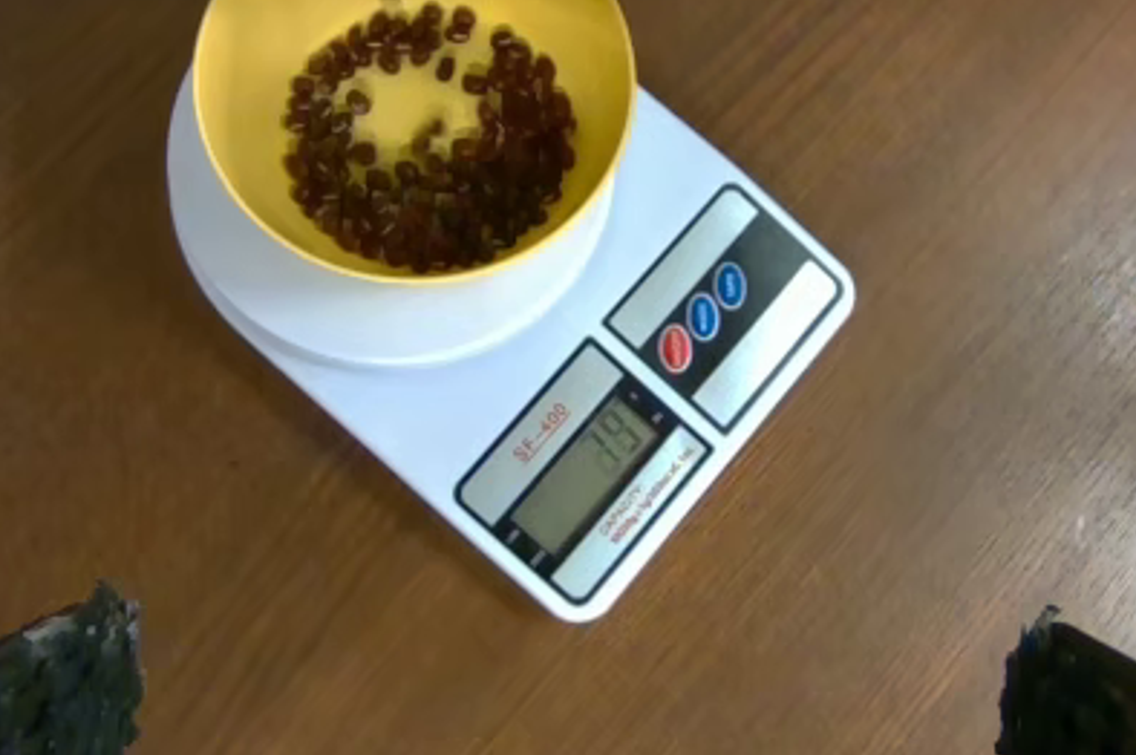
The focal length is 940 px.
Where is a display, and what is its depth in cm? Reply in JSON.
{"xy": [589, 474], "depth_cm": 30.3}
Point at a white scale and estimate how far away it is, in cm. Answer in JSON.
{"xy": [557, 390], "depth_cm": 30.4}
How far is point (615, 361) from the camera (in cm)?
30.9
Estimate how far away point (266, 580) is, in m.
0.307
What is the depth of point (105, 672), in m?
0.089
